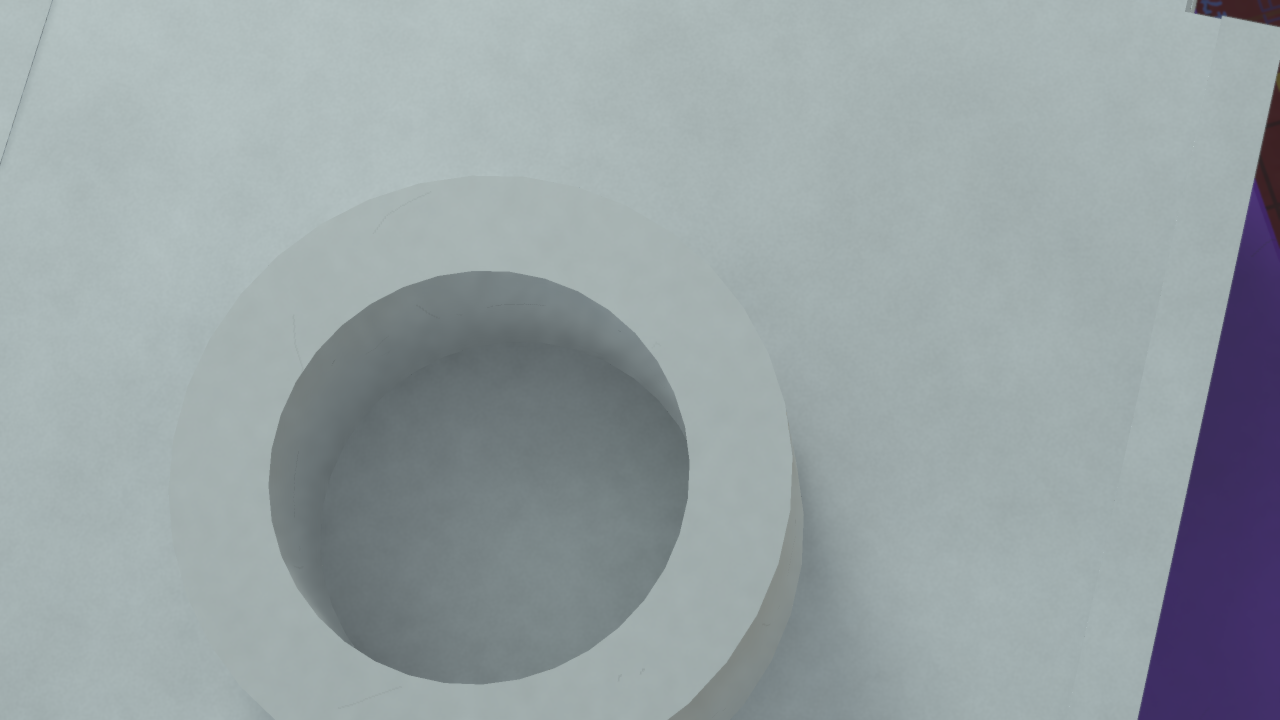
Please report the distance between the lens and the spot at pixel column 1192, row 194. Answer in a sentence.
The picture puts the spot at pixel column 1192, row 194 at a depth of 60.1 cm.
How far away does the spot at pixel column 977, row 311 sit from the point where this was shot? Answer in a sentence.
The spot at pixel column 977, row 311 sits 59.9 cm from the camera.
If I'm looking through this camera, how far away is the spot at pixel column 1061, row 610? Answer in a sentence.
Looking through the camera, the spot at pixel column 1061, row 610 is about 58.2 cm away.
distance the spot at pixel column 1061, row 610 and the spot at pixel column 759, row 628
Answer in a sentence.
The straight-line distance between the spot at pixel column 1061, row 610 and the spot at pixel column 759, row 628 is 6.7 cm.
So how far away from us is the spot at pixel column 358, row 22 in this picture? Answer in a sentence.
Looking through the camera, the spot at pixel column 358, row 22 is about 62.7 cm away.
